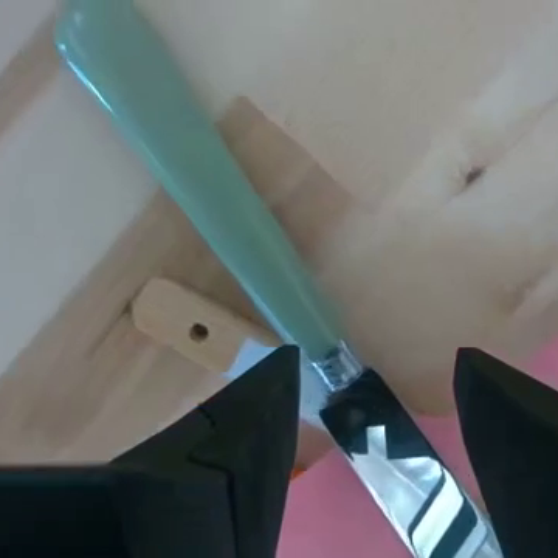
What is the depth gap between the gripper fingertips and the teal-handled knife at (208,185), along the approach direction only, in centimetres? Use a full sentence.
The gripper's remaining advance to be level with the teal-handled knife at (208,185) is 2.0 cm.
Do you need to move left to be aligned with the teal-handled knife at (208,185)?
Yes.
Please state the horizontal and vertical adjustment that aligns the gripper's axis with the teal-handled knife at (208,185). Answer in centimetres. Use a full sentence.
Aligning the claw with the teal-handled knife at (208,185) in the end effector's frame takes 3.9 cm left and 3.7 cm up.
